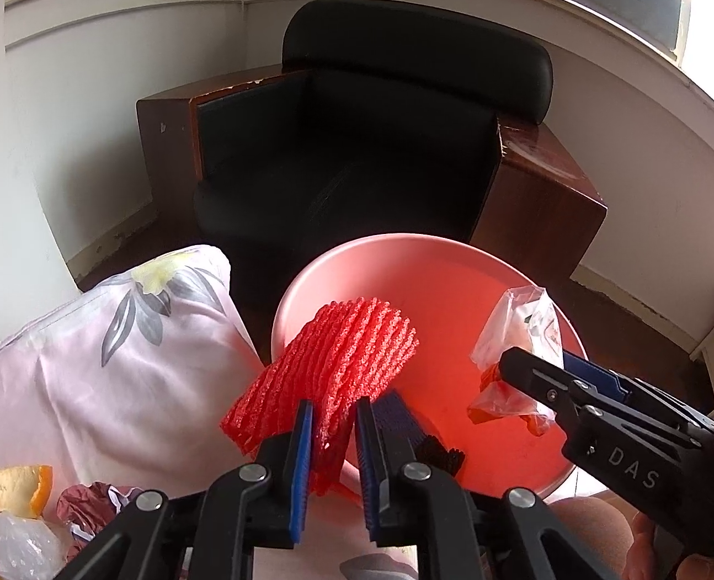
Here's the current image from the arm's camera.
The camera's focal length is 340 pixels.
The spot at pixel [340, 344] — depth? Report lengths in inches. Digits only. 5.6
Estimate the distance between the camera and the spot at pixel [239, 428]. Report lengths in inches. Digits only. 4.8
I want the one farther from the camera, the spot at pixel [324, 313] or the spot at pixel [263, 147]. spot at pixel [263, 147]
